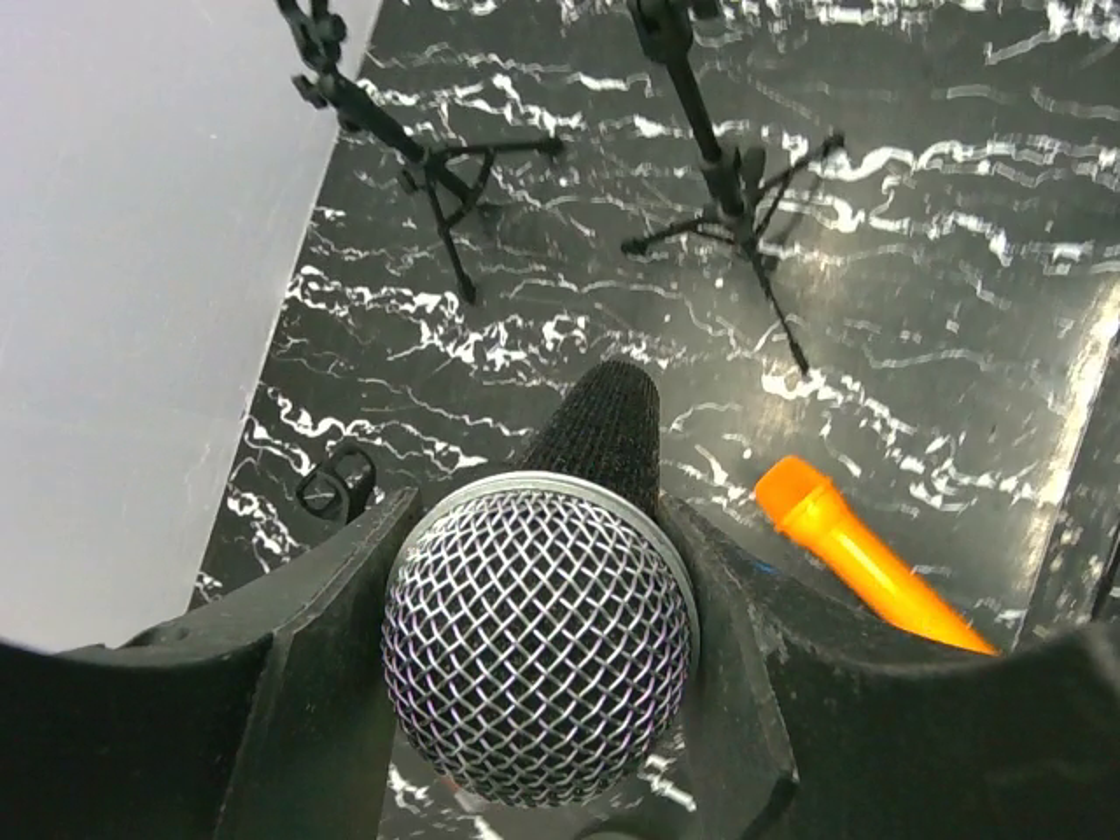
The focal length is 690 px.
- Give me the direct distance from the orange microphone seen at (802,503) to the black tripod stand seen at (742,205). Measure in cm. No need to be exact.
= 20
